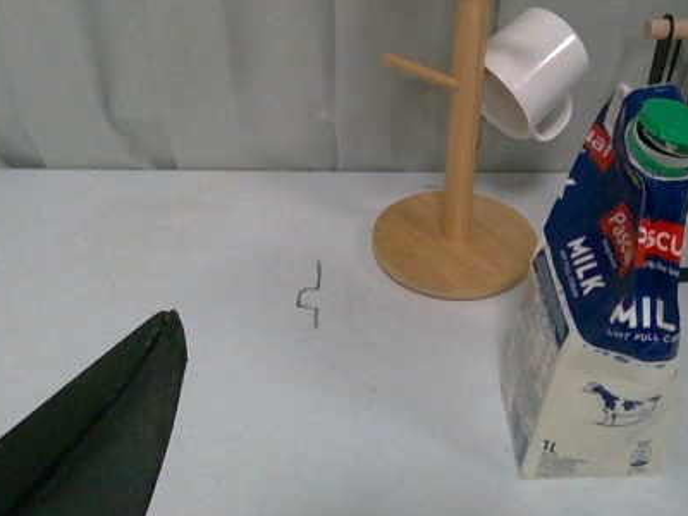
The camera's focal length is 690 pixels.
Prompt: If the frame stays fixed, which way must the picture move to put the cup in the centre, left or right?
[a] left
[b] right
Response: [a]

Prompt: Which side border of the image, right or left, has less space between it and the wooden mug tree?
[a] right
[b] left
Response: [a]

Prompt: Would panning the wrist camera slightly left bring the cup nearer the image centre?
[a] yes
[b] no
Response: [b]

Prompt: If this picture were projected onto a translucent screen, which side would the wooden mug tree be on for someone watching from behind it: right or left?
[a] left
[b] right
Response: [a]

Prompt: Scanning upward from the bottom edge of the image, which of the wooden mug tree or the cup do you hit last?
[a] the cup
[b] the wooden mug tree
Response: [a]

